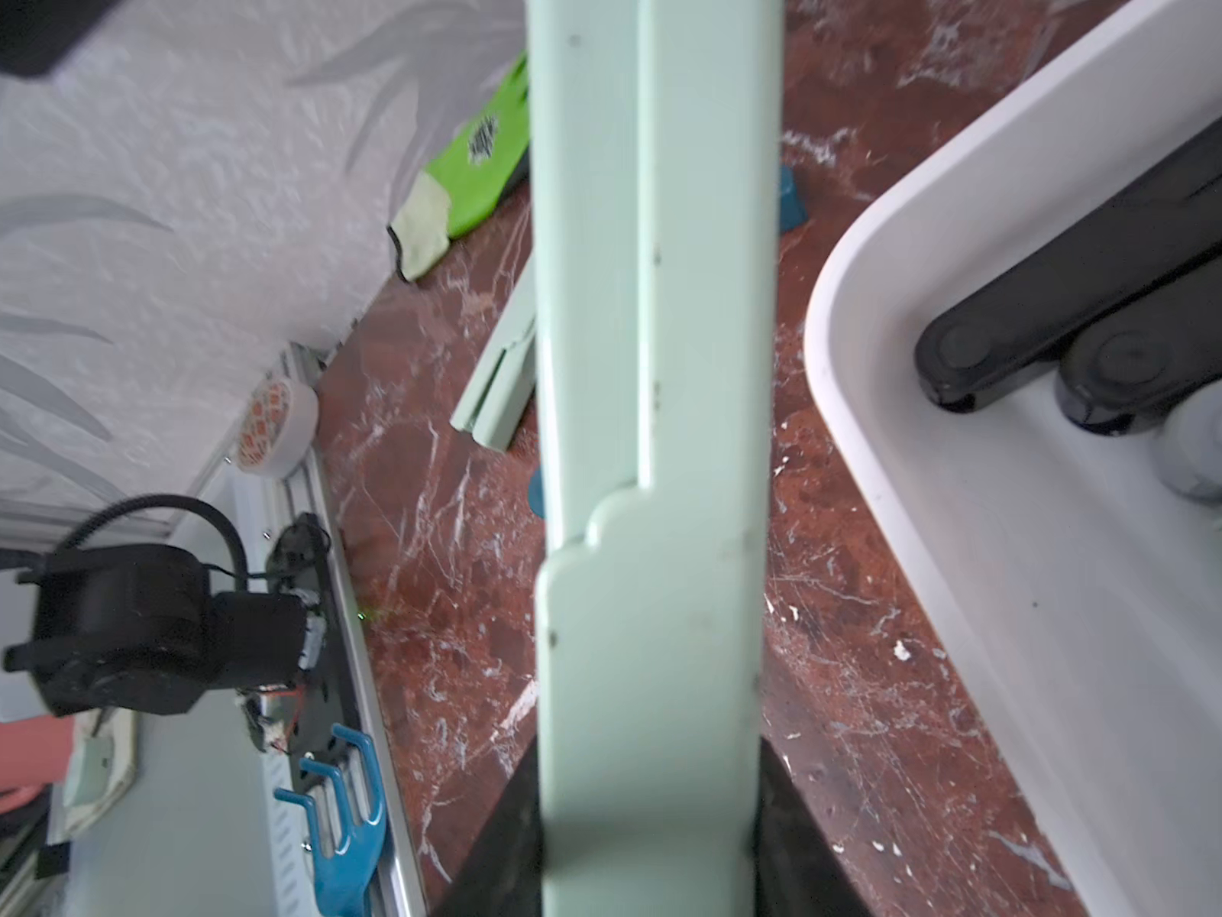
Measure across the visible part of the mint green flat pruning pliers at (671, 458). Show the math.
Real size: about 2.9 cm
Edges: (541, 458), (769, 458)
Apparent size = 769 - 541 = 228 px
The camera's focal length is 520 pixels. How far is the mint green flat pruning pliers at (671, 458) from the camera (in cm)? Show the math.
Distance = focal length * real size / apparent size = 520 * 2.9 / 228 = 6.6 cm
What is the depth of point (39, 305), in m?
0.447
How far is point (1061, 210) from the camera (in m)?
0.180
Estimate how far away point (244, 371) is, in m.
0.565
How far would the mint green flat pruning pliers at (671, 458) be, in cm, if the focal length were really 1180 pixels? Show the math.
Distance = focal length * real size / apparent size = 1180 * 2.9 / 228 = 15.0 cm
